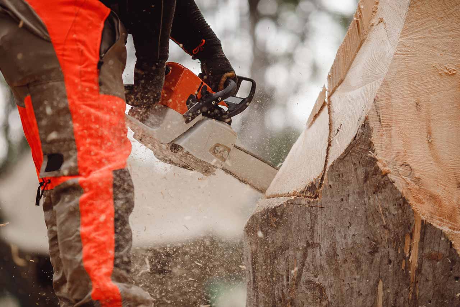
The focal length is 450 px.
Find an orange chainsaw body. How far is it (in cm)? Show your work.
Location: (181, 87)
Edge pixels: (166, 63), (224, 106)
Size in the image = √((224 − 166)² + (106 − 63)²) = 72 px
True size ≈ 21.3 cm
Depth = focal length × true size ÷ size in the image = 450 × 21.3 ÷ 72 = 133.1 cm
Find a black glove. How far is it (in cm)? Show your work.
Location: (217, 72)
Edge pixels: (198, 75), (234, 72)
Size in the image = √((234 − 198)² + (75 − 72)²) = 36 px
True size ≈ 11.0 cm
Depth = focal length × true size ÷ size in the image = 450 × 11.0 ÷ 36 = 137.5 cm
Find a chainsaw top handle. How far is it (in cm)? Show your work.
Location: (217, 97)
Edge pixels: (182, 114), (255, 88)
Size in the image = √((255 − 182)² + (114 − 88)²) = 77 px
True size ≈ 22.7 cm
Depth = focal length × true size ÷ size in the image = 450 × 22.7 ÷ 77 = 132.7 cm
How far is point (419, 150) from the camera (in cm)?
88.0
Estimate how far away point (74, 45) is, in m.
0.905
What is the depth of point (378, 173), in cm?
86.5
